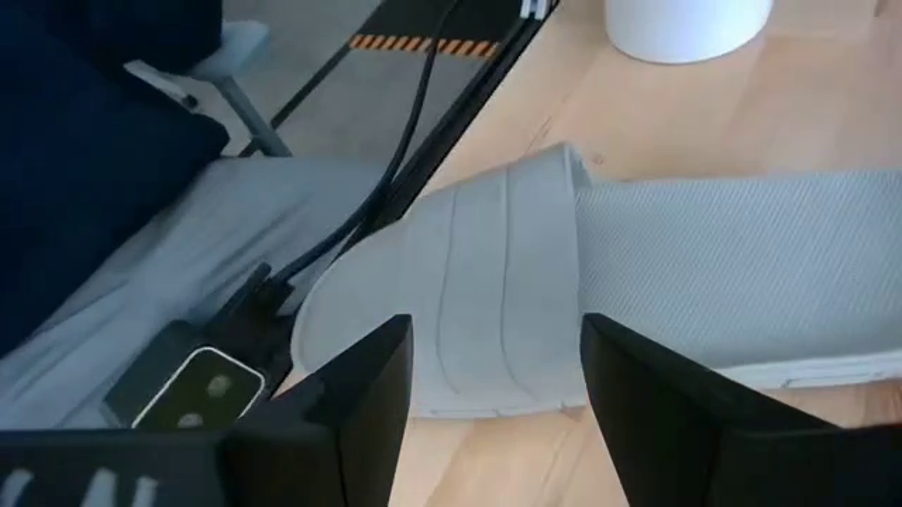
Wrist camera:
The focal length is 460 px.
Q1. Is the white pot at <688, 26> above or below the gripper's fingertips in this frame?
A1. In the frame, the white pot at <688, 26> is above the gripper's fingertips.

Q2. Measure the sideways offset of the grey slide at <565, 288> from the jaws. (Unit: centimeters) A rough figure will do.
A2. Maybe 2 centimeters to the right.

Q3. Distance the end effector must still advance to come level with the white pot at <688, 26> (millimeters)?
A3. About 185 millimeters, forward only.

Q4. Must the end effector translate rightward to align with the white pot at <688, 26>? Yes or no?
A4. Yes.

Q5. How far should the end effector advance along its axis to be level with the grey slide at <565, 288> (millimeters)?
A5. 32 millimeters more.

